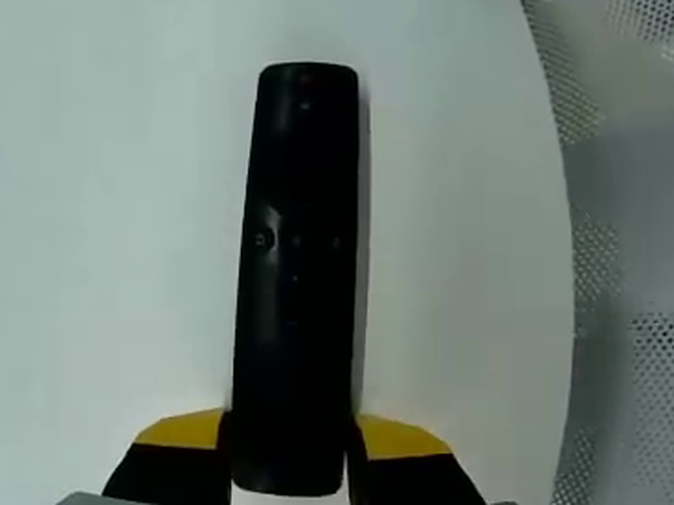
sensor-to-long black remote distance: 11.0 cm
required jaw opening for the long black remote: 3.6 cm
